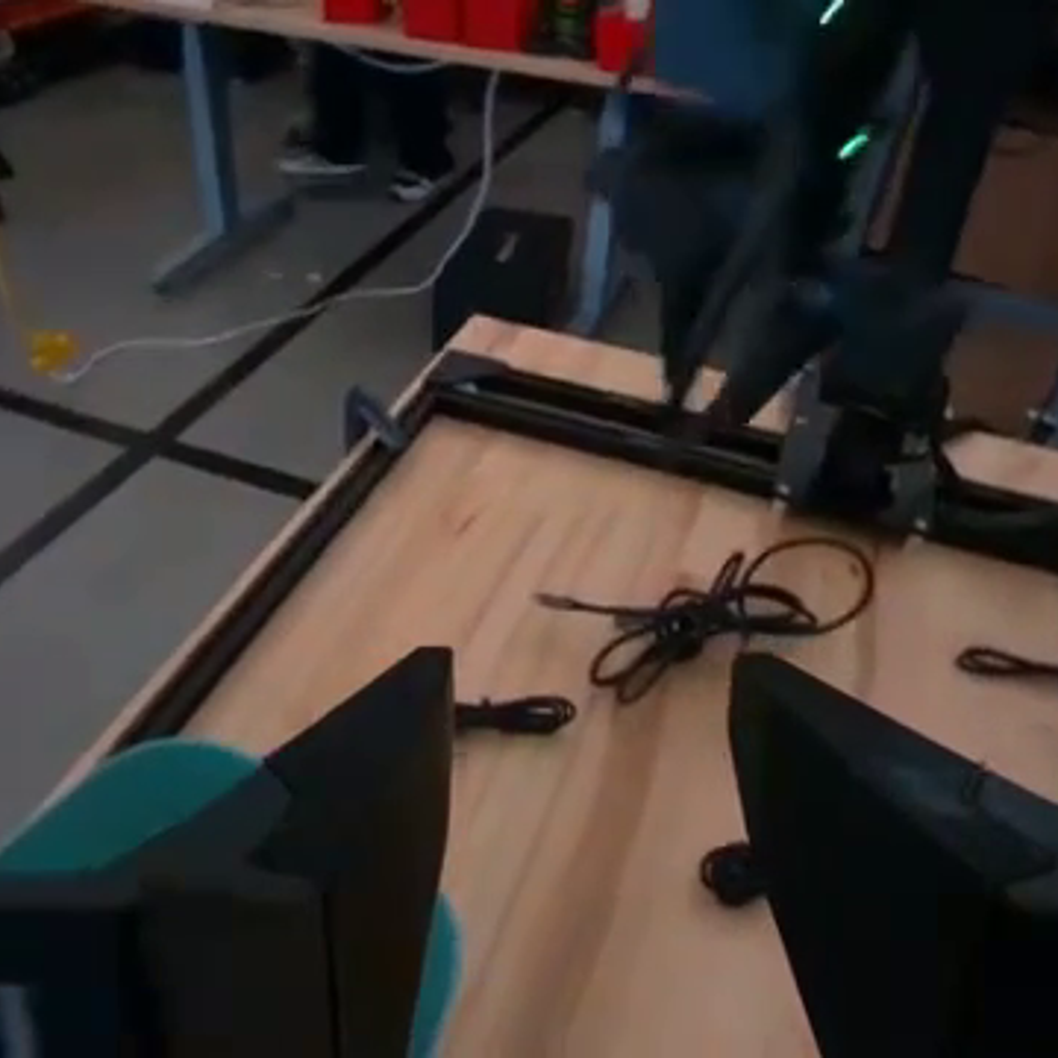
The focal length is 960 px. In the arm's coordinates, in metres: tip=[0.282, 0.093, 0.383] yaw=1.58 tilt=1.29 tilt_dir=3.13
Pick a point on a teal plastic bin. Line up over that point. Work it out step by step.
Teal plastic bin: at (157, 780)
Going straight down, the gripper lands: below the image
Gap right in the image ≈ -0.161 m
Gap up in the image ≈ 0.207 m
Image right, in the arm's axes = (cos(yaw), sin(yaw)) = (cos(1.58), sin(1.58)) = (-0.009, 1.000)
Image up, in the arm's axes = (-sin(yaw), cos(yaw)) = (-1.000, -0.009)
Move = gap right × image right + gap up × image up = -0.161 × (-0.009, 1.000) + 0.207 × (-1.000, -0.009) = (-0.206, -0.163) m
New position = tip + move = (0.282, 0.093) + (-0.206, -0.163) = (0.076, -0.070) m
Distance to move = √((-0.206)² + (-0.163)²) = 0.263 m
Already lined up (within 0.02 m)? 0.263 ≥ 0.02, so no
